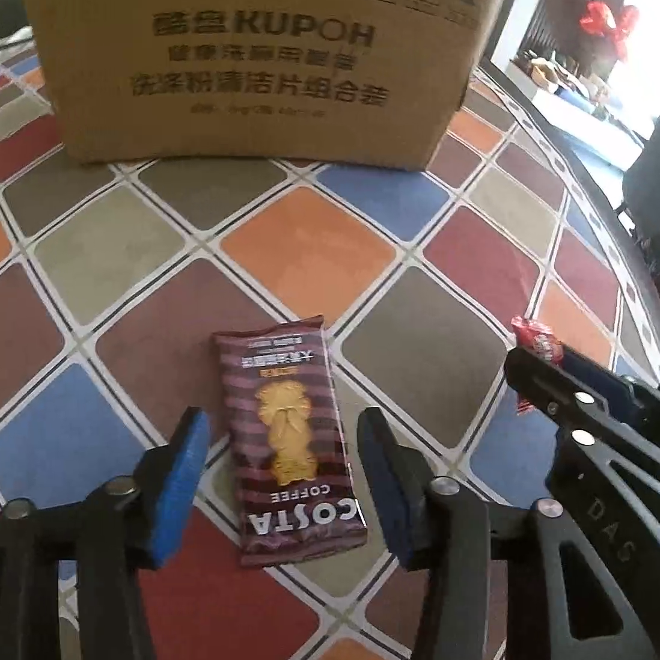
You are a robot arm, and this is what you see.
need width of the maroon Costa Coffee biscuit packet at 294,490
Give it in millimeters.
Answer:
Around 40 mm
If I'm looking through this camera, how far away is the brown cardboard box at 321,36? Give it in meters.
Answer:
Around 0.133 m
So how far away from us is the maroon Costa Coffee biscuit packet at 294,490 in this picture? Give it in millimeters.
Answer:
Around 119 mm
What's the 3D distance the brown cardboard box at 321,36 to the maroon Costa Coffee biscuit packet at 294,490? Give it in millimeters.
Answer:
Around 192 mm
